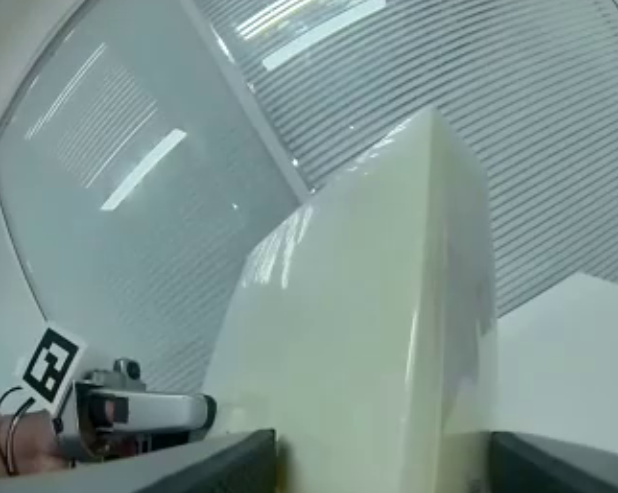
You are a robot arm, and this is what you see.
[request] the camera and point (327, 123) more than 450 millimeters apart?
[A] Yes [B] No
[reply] [A] Yes
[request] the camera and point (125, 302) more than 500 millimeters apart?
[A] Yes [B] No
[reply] [A] Yes
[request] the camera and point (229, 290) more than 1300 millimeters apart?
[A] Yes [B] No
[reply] [B] No
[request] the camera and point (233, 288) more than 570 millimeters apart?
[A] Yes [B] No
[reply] [A] Yes
